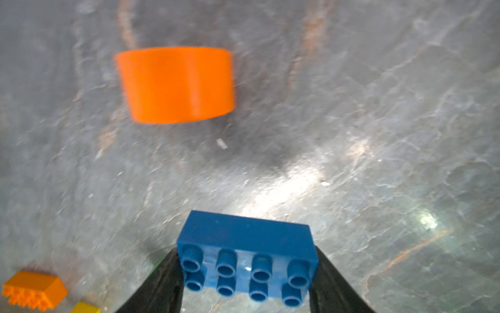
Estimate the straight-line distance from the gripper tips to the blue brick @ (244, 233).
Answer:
The fingertips are 2.0 cm from the blue brick @ (244, 233).
